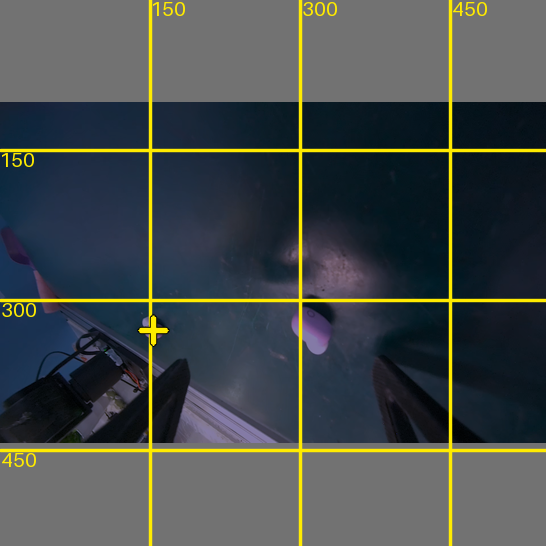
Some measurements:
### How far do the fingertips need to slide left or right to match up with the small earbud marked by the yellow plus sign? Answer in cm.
left 13.5 centimeters

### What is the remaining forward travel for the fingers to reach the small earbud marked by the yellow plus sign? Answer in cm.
approx. 9.5 centimeters

